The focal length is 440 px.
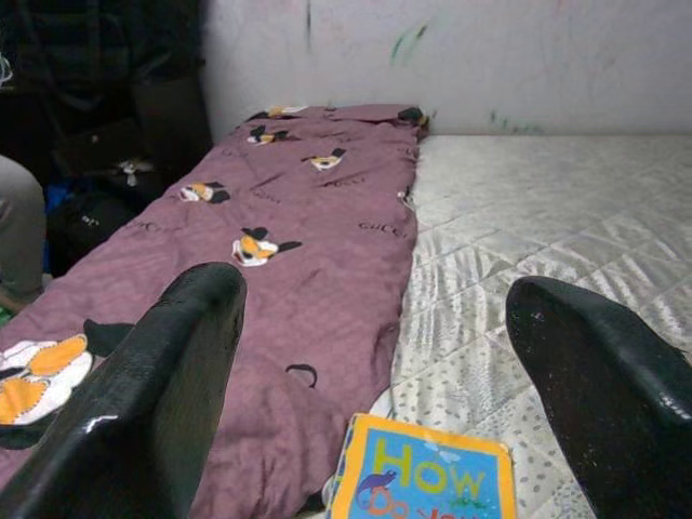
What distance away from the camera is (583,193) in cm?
100.1

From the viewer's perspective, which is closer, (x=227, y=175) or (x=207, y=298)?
(x=207, y=298)

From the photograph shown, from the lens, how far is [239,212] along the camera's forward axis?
3.143 feet

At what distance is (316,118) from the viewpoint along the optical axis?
1.40 metres

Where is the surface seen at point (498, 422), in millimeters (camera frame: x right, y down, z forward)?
(167, 182, 488)

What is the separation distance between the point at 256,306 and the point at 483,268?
38.3 centimetres

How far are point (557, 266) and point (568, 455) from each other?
73.7cm

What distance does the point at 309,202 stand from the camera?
0.97 metres

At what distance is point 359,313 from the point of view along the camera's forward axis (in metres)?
0.62

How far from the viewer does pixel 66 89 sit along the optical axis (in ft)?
3.85

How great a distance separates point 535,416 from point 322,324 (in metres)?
0.28

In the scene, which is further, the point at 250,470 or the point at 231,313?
the point at 250,470

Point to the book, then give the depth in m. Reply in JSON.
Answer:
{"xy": [426, 482], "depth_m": 0.422}

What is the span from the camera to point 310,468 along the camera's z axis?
42.2cm

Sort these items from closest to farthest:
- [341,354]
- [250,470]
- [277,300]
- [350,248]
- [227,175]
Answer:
[250,470]
[341,354]
[277,300]
[350,248]
[227,175]

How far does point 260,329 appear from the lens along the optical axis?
616 mm

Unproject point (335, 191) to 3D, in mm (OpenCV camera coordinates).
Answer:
(-30, -151, 1006)

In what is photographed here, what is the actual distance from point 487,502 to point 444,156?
101.5 cm
